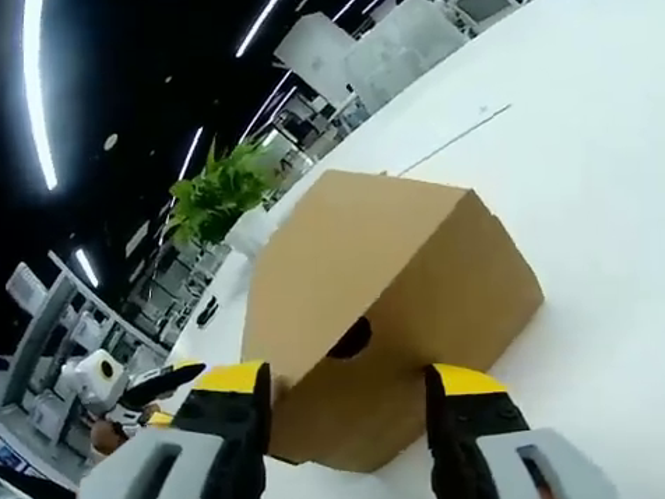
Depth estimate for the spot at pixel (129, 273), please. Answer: Approx. 423.8 centimeters.
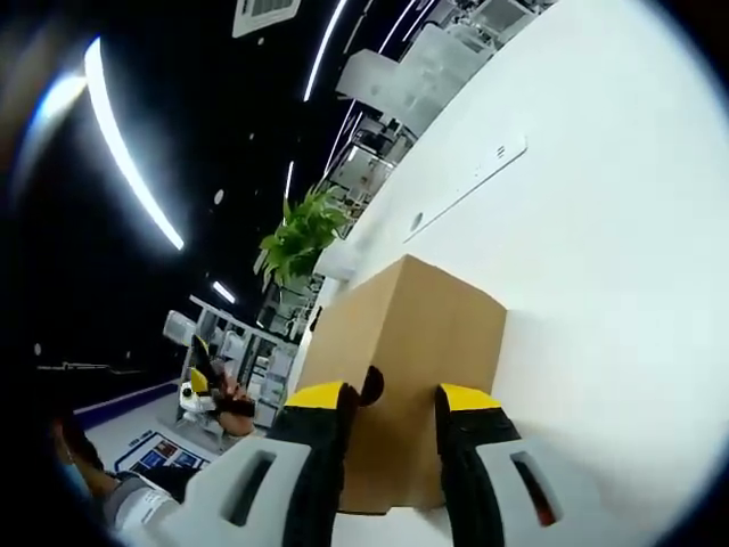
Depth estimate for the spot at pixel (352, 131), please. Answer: Approx. 447.1 centimeters.
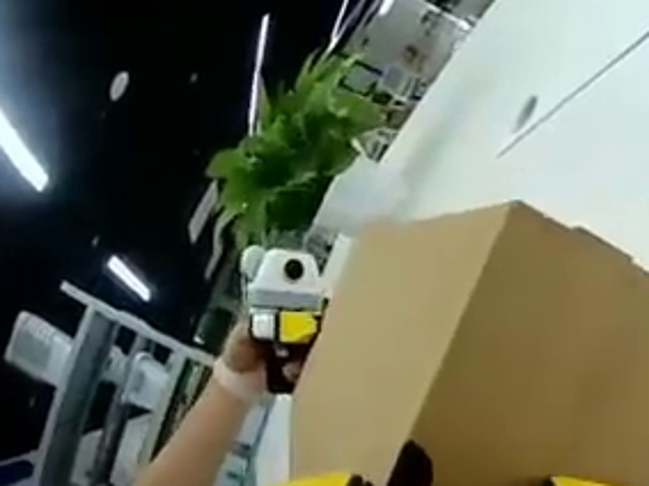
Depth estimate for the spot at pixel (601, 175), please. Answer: Approx. 24.2 centimeters.
